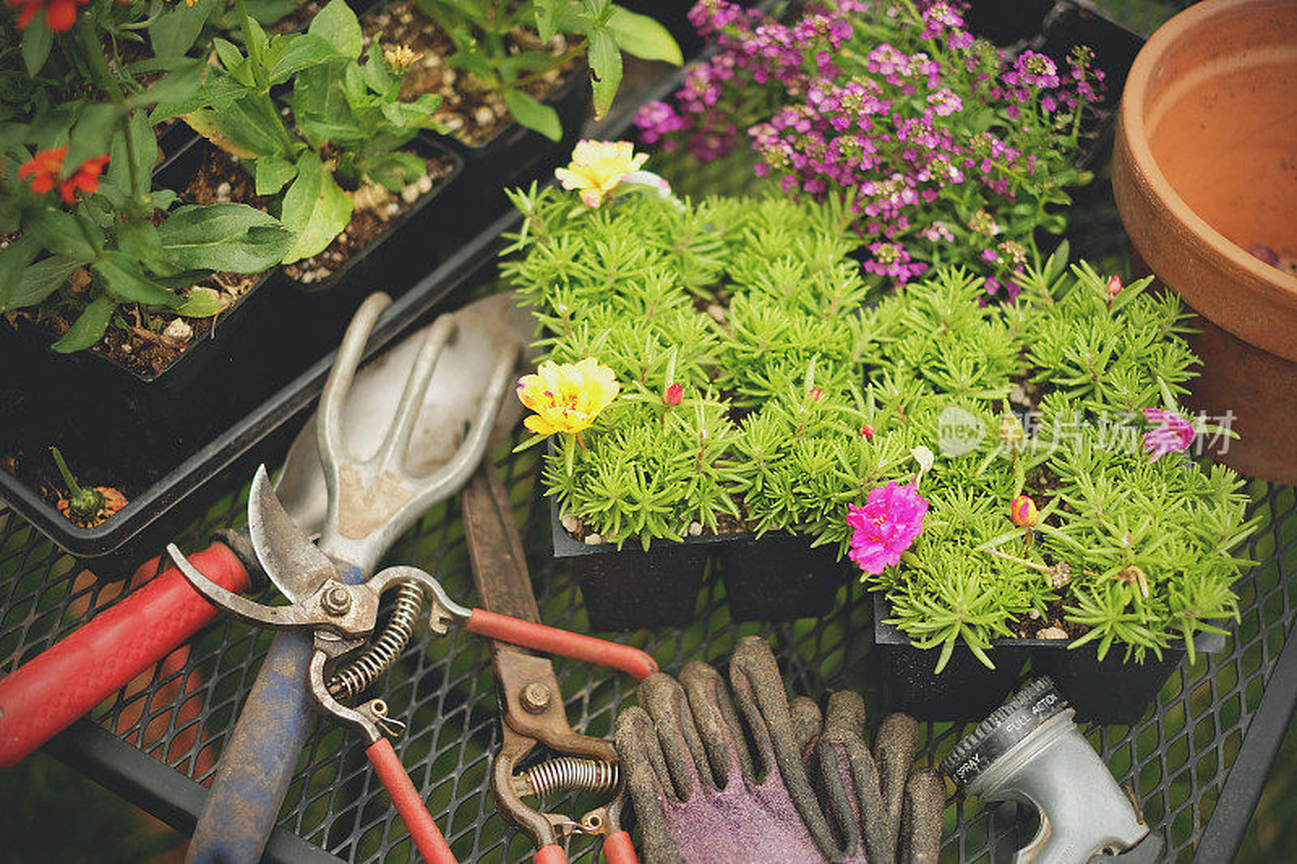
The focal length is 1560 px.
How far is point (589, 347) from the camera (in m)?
0.605
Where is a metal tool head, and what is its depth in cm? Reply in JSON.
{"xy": [410, 425], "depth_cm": 64.4}
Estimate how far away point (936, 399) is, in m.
0.609
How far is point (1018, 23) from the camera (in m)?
0.729
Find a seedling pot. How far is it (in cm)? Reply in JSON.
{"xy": [1009, 657], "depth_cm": 57.5}
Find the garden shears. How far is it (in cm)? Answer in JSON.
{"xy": [352, 628], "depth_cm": 57.6}
